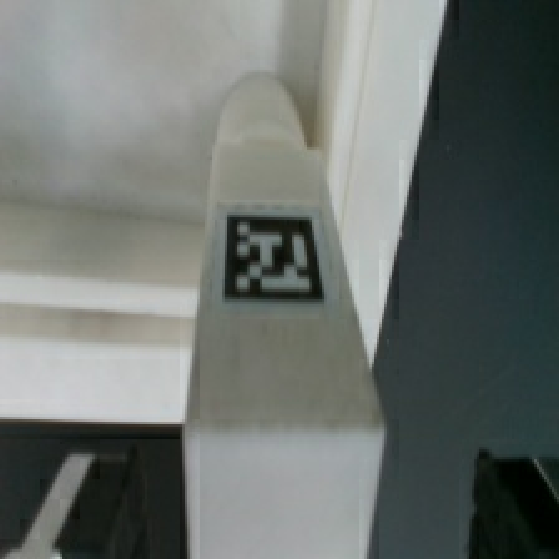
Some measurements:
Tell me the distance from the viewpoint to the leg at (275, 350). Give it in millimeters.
76
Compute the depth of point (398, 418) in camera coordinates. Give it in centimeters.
20.8
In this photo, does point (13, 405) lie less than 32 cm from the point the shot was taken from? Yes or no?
yes
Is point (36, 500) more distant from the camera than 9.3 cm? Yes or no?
yes
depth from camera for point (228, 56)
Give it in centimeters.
13.5
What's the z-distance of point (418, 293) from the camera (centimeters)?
18.3
